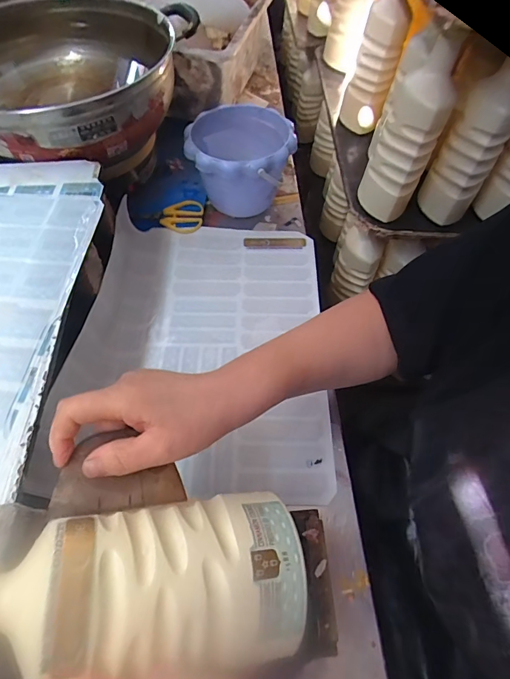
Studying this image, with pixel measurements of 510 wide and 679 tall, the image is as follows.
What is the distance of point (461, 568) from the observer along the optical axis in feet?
0.911

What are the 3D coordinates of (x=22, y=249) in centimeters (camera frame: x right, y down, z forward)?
(-24.7, -9.6, 42.4)

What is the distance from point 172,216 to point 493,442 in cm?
52.7

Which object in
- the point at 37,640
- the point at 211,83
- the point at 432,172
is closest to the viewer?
the point at 37,640

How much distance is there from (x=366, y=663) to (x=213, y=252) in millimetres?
503

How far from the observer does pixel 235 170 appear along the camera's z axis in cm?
53.3

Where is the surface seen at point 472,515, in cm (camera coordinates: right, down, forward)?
(14.6, 11.9, 26.8)

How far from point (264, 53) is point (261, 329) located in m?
0.838

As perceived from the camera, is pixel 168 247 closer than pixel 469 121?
No

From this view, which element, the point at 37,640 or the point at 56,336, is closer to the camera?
the point at 37,640

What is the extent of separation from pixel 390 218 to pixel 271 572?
1.655 feet

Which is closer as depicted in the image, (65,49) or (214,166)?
(214,166)

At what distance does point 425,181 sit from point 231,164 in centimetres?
27.4

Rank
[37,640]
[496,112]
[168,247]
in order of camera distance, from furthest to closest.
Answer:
1. [168,247]
2. [496,112]
3. [37,640]

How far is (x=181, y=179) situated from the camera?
2.259 ft

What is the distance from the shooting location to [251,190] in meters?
0.573

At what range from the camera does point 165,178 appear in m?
0.687

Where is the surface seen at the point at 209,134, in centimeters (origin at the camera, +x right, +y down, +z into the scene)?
(-7.1, -31.9, 61.9)

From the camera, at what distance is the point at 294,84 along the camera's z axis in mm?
1375

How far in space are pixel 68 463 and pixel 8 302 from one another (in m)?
0.193

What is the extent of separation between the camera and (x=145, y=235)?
60.6cm

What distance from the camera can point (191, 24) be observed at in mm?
550

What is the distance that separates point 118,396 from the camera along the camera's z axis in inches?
10.83
